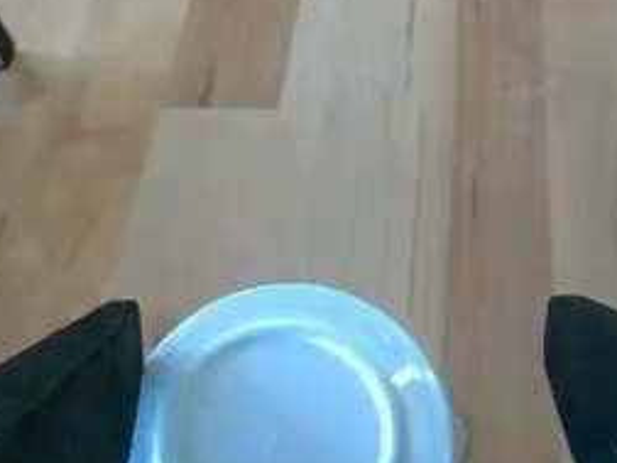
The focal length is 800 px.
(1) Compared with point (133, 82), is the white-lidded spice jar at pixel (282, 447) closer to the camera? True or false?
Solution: True.
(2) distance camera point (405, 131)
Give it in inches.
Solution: 10.2 in.
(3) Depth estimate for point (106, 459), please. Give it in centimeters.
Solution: 9.0 cm.
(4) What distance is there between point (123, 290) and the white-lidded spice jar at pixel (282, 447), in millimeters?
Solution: 152 mm.
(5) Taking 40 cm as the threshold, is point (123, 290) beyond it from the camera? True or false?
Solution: False.
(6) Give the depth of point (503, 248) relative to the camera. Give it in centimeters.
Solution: 23.2 cm.
